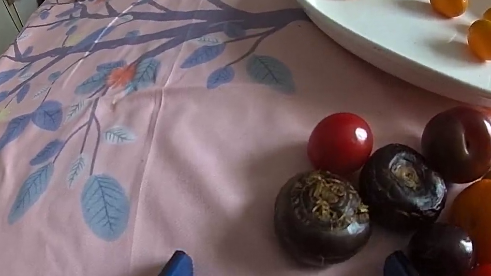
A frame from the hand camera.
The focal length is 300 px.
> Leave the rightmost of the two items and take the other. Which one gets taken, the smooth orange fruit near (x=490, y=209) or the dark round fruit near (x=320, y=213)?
the dark round fruit
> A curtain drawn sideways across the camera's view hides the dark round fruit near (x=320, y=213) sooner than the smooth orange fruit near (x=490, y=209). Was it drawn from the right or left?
left
